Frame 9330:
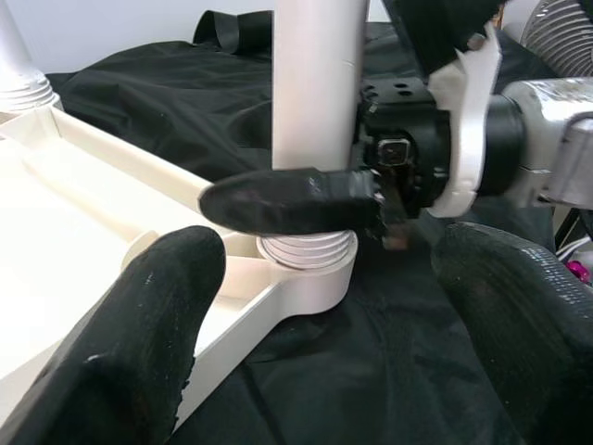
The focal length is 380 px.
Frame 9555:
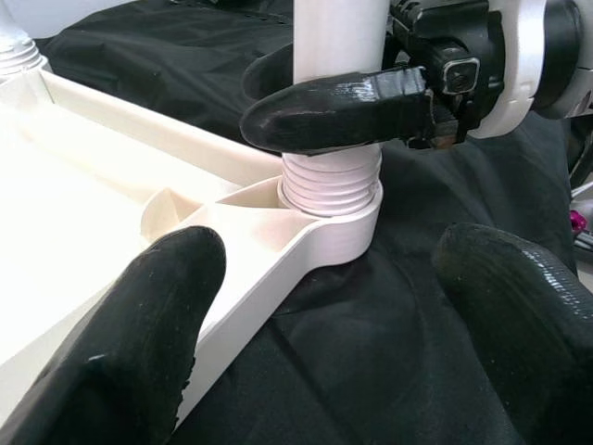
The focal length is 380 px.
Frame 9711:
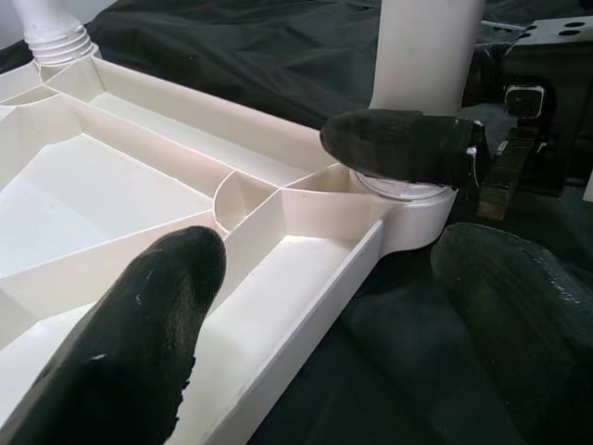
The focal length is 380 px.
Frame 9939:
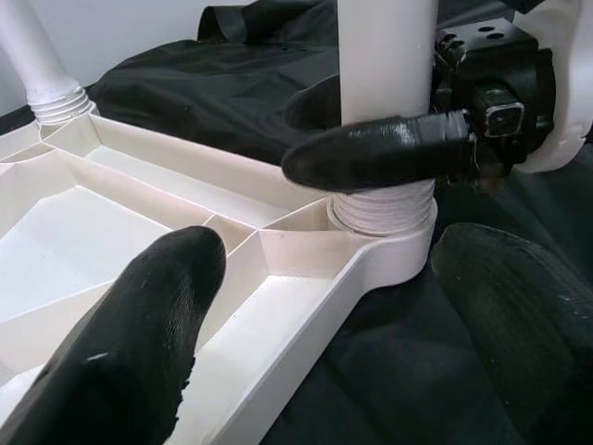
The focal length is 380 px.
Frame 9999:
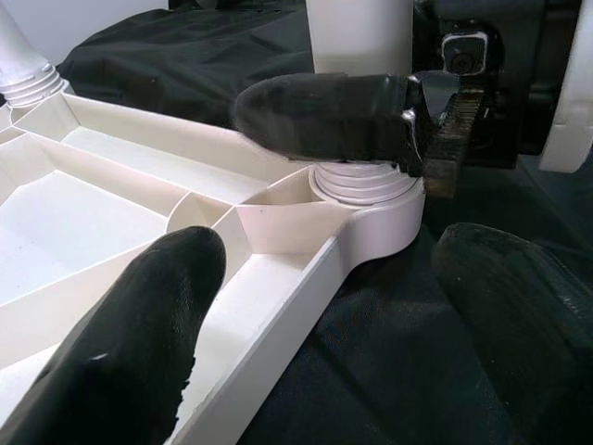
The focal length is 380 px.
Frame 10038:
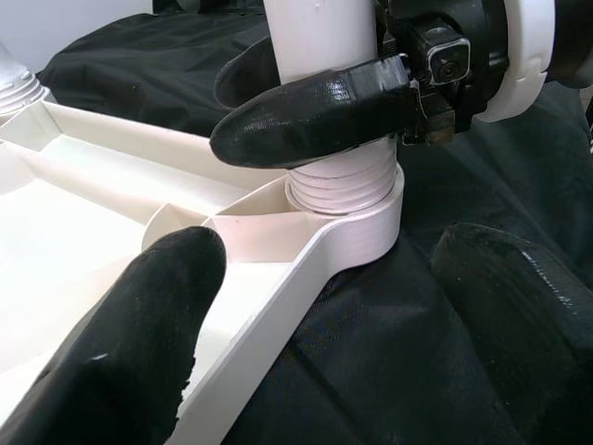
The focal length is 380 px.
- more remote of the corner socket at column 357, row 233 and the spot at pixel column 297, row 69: the corner socket at column 357, row 233
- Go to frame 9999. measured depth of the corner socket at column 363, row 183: 15.6 cm
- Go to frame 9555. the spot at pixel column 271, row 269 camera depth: 18.0 cm
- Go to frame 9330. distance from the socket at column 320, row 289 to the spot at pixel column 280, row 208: 9.1 cm
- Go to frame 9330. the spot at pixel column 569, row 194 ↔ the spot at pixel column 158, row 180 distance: 25.7 cm
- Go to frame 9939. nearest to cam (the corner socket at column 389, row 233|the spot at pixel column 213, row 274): the spot at pixel column 213, row 274
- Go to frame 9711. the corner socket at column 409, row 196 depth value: 17.2 cm
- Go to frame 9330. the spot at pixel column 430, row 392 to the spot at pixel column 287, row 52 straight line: 19.1 cm
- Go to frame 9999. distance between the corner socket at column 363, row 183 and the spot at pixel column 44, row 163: 29.6 cm
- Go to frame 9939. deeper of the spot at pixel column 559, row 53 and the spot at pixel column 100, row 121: the spot at pixel column 100, row 121
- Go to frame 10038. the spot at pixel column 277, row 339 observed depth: 17.1 cm
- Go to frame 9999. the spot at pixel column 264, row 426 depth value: 15.5 cm
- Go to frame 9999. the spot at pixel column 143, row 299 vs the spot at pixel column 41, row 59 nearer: the spot at pixel column 143, row 299
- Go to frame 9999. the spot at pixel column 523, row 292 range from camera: 6.7 cm
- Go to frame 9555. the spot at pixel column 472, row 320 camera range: 8.4 cm
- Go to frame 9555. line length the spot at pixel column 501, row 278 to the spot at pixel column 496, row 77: 9.6 cm
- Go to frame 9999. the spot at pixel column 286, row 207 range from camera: 17.6 cm
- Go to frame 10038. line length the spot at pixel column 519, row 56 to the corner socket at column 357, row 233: 9.9 cm
